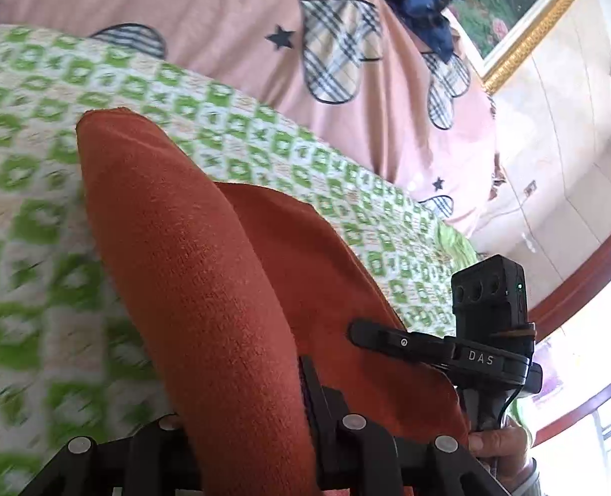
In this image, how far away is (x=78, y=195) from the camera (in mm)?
203

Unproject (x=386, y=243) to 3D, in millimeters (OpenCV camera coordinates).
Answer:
(143, -11, 534)

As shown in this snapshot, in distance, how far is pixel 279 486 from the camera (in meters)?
0.06

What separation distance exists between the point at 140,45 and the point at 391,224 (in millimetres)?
552

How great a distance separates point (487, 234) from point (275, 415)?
179.6 centimetres

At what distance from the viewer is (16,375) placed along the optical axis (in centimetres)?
10.1

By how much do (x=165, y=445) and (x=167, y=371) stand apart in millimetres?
23

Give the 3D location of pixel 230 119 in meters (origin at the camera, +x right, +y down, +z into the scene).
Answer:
(-0.104, -0.194, 0.422)

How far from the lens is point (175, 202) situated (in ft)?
0.36

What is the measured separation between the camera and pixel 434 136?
65.8 centimetres

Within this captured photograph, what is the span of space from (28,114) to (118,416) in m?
0.30

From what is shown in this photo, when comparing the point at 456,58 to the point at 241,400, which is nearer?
the point at 241,400

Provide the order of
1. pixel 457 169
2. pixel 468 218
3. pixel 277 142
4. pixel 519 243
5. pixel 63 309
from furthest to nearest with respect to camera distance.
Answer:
pixel 519 243, pixel 468 218, pixel 457 169, pixel 277 142, pixel 63 309

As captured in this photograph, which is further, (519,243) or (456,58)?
(519,243)

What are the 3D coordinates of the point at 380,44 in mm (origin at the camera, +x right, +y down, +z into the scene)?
(144, -362, 452)

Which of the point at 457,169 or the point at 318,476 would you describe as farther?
the point at 457,169

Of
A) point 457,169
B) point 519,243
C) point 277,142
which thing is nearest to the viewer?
point 277,142

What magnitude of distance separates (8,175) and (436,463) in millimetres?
319

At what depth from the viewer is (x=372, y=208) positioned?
0.60 meters

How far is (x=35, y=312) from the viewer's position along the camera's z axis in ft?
0.43

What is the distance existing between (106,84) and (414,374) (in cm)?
45.3

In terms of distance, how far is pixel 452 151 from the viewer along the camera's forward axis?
717 mm

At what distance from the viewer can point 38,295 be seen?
13.8 cm
